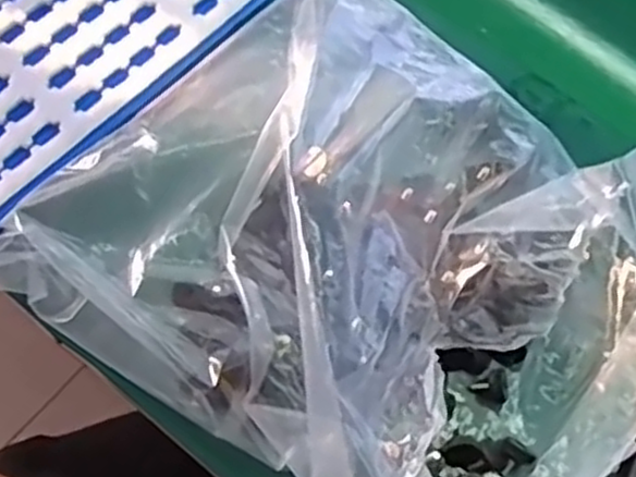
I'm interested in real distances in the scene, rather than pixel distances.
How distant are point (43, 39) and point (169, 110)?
8.7 cm

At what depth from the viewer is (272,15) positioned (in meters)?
0.459

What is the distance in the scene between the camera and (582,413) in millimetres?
404

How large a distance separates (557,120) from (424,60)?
9.0 centimetres

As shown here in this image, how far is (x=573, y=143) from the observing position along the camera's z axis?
472mm

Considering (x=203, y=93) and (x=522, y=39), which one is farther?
(x=522, y=39)

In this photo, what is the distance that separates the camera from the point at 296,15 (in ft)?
1.468

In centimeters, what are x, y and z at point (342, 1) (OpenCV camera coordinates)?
(1.3, -12.9, 45.2)

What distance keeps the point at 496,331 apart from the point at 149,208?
0.182m

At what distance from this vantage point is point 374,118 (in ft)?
1.282

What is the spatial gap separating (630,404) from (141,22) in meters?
0.326

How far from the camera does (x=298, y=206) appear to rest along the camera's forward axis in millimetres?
348

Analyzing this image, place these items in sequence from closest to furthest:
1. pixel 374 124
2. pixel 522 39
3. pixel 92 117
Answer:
pixel 374 124
pixel 92 117
pixel 522 39

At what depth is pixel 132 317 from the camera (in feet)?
1.283

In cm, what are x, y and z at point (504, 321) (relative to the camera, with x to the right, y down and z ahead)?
(8.9, 4.0, 39.6)

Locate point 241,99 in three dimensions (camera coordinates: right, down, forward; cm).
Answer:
(-4.1, -7.3, 42.6)

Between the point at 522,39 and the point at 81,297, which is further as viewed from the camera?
the point at 522,39

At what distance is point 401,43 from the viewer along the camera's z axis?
45.0cm

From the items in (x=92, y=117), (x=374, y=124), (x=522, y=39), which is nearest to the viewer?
(x=374, y=124)

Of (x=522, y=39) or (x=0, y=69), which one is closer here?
(x=0, y=69)

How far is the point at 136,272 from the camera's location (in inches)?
15.44

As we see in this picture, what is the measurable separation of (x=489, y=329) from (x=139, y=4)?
0.262 metres
